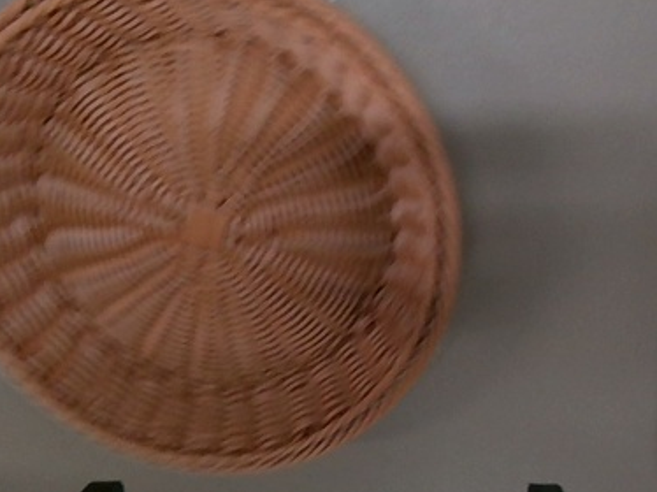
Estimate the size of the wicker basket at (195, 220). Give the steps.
Actual size: about 28.7 cm
Edges: (0, 15), (391, 406)
Apparent size = sqrt((391 - 0)^2 + (406 - 15)^2) = 553 px
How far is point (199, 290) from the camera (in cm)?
42.3
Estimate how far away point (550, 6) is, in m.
0.368
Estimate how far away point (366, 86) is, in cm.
34.8
